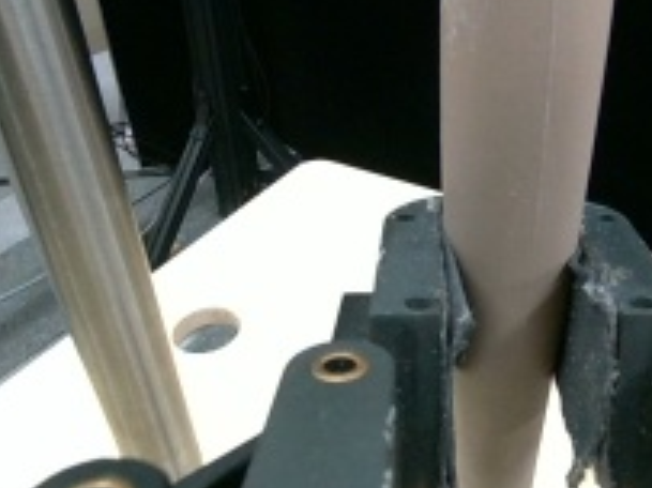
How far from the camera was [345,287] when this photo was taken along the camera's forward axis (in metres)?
0.557

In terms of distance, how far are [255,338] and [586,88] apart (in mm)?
462

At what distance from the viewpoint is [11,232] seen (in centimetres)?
175.1

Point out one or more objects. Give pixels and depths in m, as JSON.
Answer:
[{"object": "spatula", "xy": [518, 139], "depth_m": 0.079}]

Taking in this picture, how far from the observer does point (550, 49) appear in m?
0.072

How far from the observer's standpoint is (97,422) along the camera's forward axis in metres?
0.478

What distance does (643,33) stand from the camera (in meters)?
1.004

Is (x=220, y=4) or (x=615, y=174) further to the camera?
(x=220, y=4)

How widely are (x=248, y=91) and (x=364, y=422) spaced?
154.1 centimetres

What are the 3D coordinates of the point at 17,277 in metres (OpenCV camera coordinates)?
(-0.642, 0.068, 1.613)

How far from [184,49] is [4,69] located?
56.64 inches

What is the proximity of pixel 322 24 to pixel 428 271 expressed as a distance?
1.341 metres

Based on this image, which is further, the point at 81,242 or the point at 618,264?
the point at 81,242

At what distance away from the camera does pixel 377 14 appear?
1.271 meters

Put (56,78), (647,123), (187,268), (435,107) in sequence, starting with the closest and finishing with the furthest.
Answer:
(56,78), (187,268), (647,123), (435,107)

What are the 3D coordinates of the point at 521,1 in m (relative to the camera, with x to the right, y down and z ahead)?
(0.021, -0.026, 0.070)

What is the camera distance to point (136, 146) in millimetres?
1593

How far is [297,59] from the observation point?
144.2 centimetres
